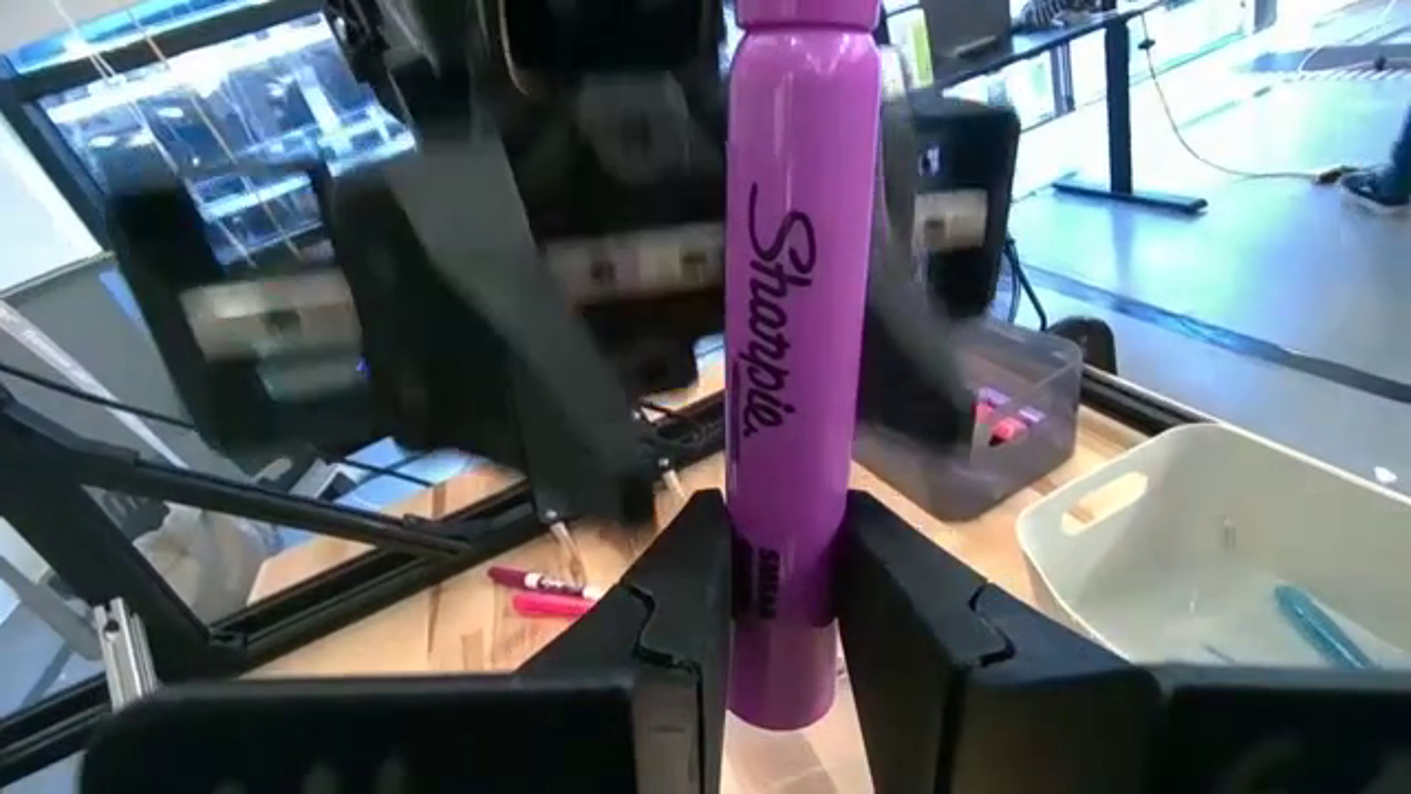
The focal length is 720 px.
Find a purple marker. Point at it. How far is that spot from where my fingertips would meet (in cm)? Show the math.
Where the fingertips would meet: pixel (789, 519), depth ≈ 10.9 cm
Purple marker: pixel (805, 73), depth ≈ 7.3 cm
Ahead = object depth - fingertip depth = 7.3 - 10.9 = -3.6 cm
Right of the fingertips ≈ -0.2 cm
Down from the fingertips ≈ -5.1 cm
Total distance = sqrt(ahead^2 + right^2 + down^2) = sqrt((-3.6)^2 + (-0.2)^2 + (-5.1)^2) = 6.2 cm
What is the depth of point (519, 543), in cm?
62.8
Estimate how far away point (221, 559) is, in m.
1.23
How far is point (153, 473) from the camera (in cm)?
50.7
